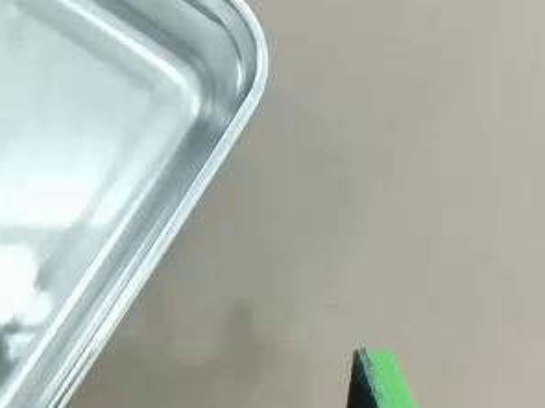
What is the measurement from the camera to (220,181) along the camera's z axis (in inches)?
10.14

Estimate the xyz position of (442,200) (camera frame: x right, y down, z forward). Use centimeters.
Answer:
(7.5, -0.2, 28.8)

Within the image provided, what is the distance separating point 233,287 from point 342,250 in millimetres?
48

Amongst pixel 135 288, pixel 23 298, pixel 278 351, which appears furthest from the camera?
pixel 278 351

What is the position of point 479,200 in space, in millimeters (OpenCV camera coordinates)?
(94, -2, 295)

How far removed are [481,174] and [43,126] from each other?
0.190 meters

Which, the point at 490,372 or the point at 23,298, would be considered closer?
the point at 23,298

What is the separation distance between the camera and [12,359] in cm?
22.5

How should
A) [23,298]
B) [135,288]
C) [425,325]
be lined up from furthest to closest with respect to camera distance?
[425,325]
[23,298]
[135,288]

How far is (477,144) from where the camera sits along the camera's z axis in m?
0.298

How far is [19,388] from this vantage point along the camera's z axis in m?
0.224

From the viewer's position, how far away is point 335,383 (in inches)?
10.41

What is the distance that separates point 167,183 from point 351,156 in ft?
0.259

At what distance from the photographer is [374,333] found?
0.272 m

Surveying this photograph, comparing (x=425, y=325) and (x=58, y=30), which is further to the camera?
(x=425, y=325)

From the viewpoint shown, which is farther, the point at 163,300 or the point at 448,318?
the point at 448,318

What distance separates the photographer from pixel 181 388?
24.5cm

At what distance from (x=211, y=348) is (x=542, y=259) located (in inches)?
6.45

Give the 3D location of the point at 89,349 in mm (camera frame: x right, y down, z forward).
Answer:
(-51, 42, 183)

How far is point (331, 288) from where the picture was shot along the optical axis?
268 mm

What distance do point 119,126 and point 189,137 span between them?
0.088 feet

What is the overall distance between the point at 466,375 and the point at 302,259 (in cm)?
9.5

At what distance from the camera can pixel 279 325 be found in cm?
25.9
